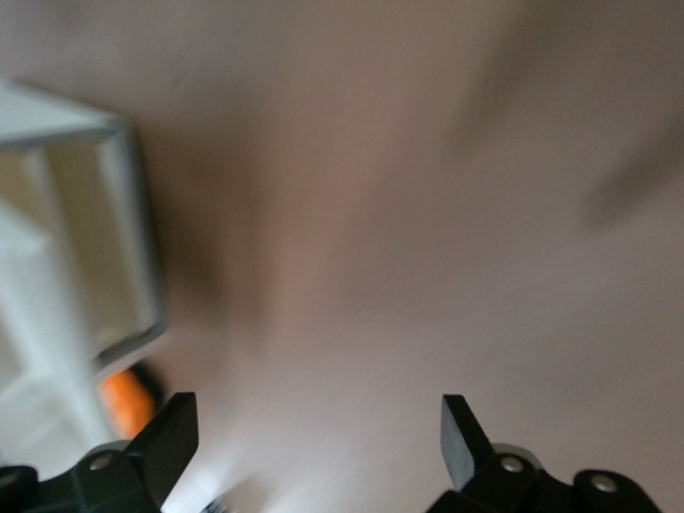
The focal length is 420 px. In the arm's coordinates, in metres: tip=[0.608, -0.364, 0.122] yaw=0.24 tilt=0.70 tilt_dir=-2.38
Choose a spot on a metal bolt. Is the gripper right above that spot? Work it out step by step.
Metal bolt: pixel (602, 481)
Going straight down, the gripper lands at: (449, 291)
Gap right in the image ~ 0.091 m
Gap up in the image ~ 0.037 m (as if seen from straight overhead; perspective puts the point's pixel below the landing spot)
Image right, in the arm's axes = (cos(yaw), sin(yaw)) = (cos(0.24), sin(0.24)) = (0.971, 0.238)
Image up, in the arm's axes = (-sin(yaw), cos(yaw)) = (-0.238, 0.971)
Move = gap right * image right + gap up * image up = 0.091 * (0.971, 0.238) + 0.037 * (-0.238, 0.971) = (0.080, 0.058) m
Target = tip + move = (0.608, -0.364) + (0.080, 0.058) = (0.688, -0.306) m
Distance to move = sqrt(0.080**2 + 0.058**2) = 0.099 m
Lined up (within 0.02 m)? 0.099 >= 0.02, so no
